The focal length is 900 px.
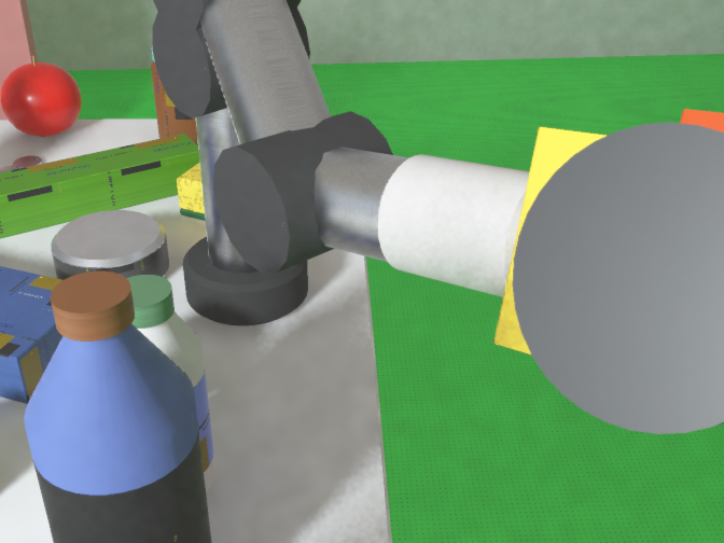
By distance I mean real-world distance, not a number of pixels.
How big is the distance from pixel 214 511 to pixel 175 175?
0.390 metres

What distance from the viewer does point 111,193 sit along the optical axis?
782 millimetres

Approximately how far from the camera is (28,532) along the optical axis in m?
0.482

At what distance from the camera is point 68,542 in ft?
1.244

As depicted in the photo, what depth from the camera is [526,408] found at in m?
1.707

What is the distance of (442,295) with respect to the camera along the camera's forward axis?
2037mm

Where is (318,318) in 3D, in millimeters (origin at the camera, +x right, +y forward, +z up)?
(-32, 655, -34)

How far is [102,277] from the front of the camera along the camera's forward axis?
357mm

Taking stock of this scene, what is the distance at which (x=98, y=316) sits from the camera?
1.108 ft

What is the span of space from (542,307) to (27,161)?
0.742m

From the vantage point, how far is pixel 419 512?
1.484 meters

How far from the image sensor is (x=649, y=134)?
221 mm

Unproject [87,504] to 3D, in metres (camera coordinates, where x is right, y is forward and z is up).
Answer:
(-0.110, 0.361, -0.093)

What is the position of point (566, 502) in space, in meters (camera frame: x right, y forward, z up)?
(0.342, 1.504, -0.387)

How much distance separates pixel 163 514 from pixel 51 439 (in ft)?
0.189

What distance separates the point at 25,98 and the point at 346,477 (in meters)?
0.562

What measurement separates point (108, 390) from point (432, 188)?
0.166 m
